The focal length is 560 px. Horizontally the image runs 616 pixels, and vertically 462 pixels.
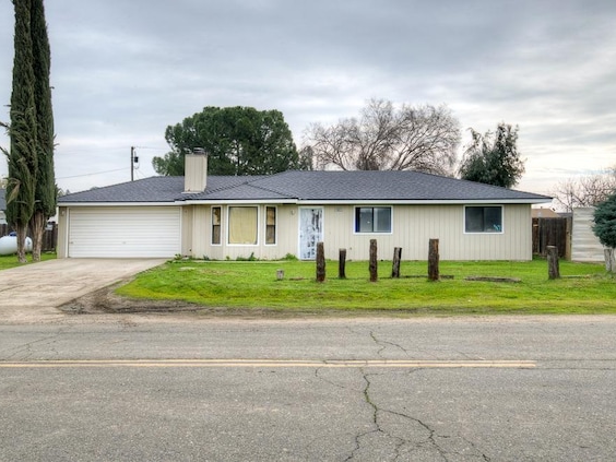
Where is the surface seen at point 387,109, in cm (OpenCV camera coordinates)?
(676, -1036, 4829)

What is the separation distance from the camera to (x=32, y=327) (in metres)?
9.35

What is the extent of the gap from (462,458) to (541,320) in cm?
648

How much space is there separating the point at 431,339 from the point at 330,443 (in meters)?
4.14

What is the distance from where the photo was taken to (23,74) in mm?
21920

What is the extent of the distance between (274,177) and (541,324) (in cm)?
1897

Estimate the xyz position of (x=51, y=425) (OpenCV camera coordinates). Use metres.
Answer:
(-2.03, 1.54, 4.46)

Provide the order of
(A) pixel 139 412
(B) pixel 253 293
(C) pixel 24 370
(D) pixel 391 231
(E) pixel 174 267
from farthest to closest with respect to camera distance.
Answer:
(D) pixel 391 231, (E) pixel 174 267, (B) pixel 253 293, (C) pixel 24 370, (A) pixel 139 412

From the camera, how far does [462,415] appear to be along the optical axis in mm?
4621

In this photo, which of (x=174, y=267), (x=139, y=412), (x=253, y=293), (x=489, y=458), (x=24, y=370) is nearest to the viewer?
(x=489, y=458)

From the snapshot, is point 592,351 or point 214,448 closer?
point 214,448

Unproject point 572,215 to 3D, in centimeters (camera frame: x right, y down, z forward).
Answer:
(1056, -61, 2258)

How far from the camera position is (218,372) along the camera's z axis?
6.03 metres

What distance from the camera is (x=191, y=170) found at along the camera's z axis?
25.6 m

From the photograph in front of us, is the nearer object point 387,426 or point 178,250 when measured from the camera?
point 387,426

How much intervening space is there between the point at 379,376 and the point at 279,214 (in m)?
17.3

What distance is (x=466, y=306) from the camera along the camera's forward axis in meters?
10.9

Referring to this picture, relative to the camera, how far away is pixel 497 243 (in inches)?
902

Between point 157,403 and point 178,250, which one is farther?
point 178,250

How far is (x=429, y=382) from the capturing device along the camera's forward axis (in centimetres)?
559

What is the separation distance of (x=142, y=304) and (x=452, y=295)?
6544 millimetres

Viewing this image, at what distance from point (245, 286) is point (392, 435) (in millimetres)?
9037

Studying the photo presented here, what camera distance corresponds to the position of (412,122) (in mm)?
47646
